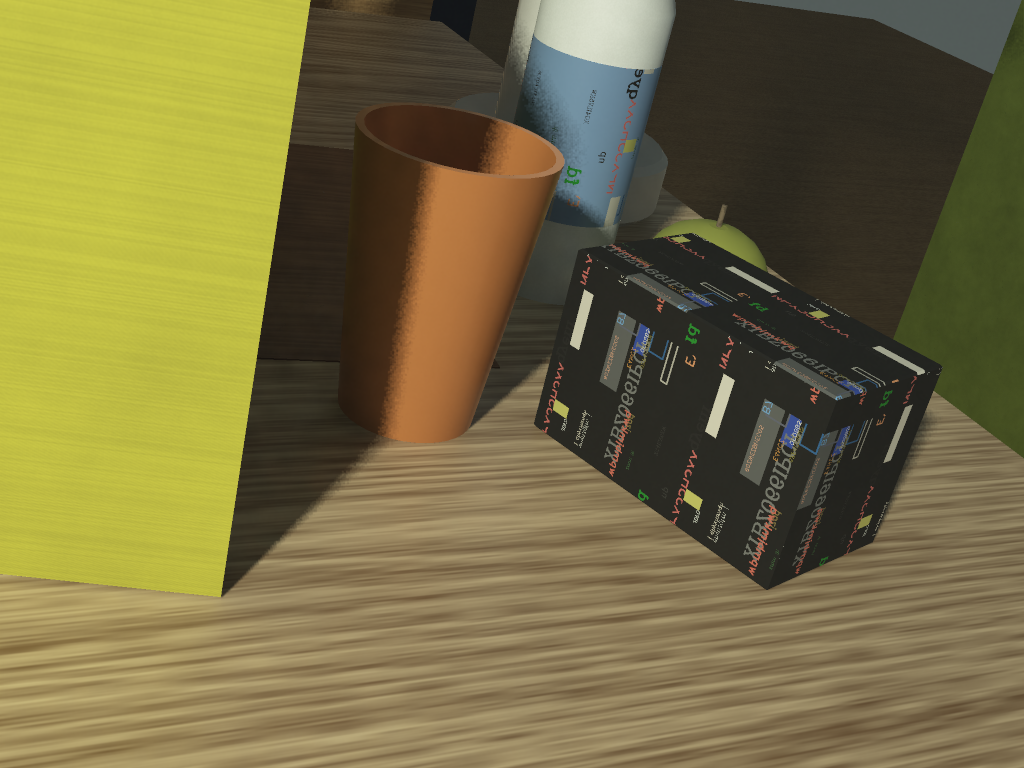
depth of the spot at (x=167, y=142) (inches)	13
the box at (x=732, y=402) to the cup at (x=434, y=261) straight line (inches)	4
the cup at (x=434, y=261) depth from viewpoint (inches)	18
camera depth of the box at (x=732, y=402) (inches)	18
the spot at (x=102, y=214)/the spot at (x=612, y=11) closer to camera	spot at (x=102, y=214)
